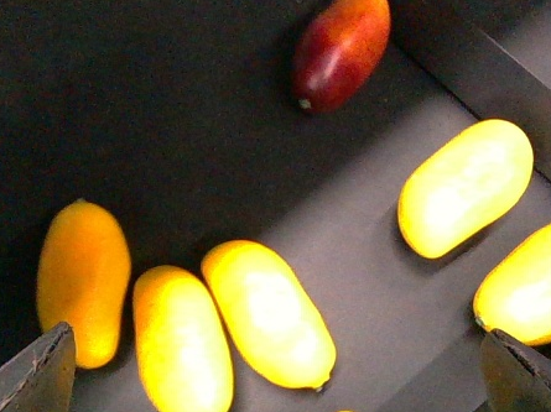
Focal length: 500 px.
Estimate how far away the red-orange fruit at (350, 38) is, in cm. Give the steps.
Actual size ≈ 10.3 cm
Opposite edges: (296, 94), (387, 2)
Size in the image = √((387 − 296)² + (94 − 2)²) = 129 px
Depth = focal length × actual size ÷ size in the image = 500 × 10.3 ÷ 129 = 39.9 cm
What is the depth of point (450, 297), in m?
0.344
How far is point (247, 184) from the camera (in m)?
0.400
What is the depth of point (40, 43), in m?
0.478
